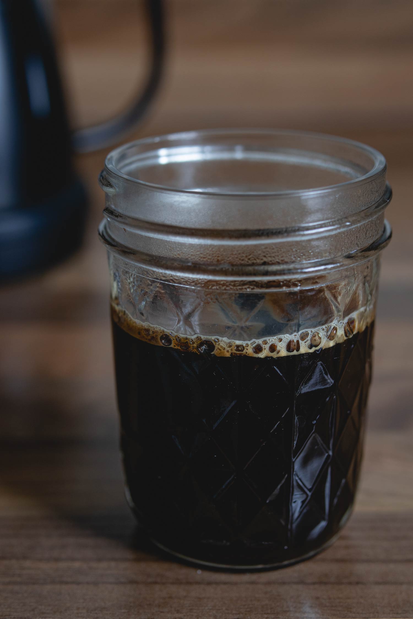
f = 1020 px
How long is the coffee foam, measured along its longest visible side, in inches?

2.3

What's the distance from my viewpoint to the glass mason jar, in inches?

9.4

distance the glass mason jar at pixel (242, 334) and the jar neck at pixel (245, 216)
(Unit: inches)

1.1

